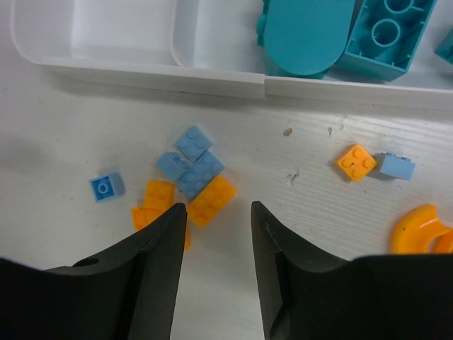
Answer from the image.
Scanning this image left to right, as in English, would you reach the light blue brick located at 395,166 after or before the centre?
after

If the small light blue lego located at 170,162 were stacked directly on top of the light blue brick located at 395,166, which way would the small light blue lego located at 170,162 have to shift sideways in the image: left or right?
right

